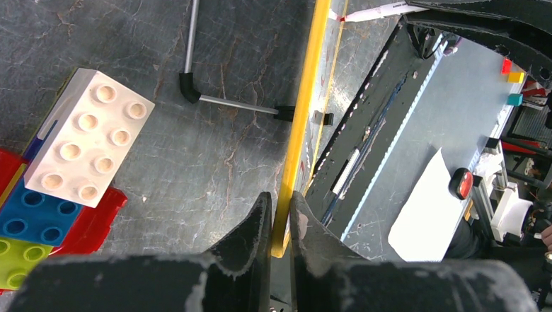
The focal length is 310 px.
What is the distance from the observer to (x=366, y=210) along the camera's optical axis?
47.0 centimetres

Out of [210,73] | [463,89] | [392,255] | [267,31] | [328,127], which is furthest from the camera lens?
[463,89]

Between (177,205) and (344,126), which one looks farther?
(344,126)

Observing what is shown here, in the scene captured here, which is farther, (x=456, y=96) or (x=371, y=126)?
(x=456, y=96)

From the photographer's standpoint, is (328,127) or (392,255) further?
(392,255)

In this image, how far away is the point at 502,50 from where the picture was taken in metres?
0.215

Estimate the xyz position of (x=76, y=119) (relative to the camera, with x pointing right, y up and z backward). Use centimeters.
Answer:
(-9.5, 1.7, -14.7)

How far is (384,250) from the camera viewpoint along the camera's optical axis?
1.771 feet

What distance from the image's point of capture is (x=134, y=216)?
252mm

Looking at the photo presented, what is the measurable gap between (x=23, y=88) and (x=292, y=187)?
0.182 meters

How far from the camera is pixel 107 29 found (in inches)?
8.34

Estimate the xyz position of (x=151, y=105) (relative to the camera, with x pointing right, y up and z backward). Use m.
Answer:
(-0.067, 0.027, -0.167)

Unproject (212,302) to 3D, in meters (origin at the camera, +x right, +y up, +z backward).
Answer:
(-0.007, -0.017, -0.036)

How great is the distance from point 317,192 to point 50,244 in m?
0.285

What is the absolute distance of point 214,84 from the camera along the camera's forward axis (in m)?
0.270

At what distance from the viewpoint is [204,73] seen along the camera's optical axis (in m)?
0.262

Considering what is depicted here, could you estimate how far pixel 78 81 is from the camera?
0.171 meters

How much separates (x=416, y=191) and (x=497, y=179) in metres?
0.491

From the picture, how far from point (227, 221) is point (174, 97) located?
0.135m

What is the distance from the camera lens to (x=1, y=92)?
7.33 inches

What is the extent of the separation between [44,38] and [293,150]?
17.8cm

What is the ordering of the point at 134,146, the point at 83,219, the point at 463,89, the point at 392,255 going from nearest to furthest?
the point at 83,219, the point at 134,146, the point at 392,255, the point at 463,89

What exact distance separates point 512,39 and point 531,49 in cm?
1.4
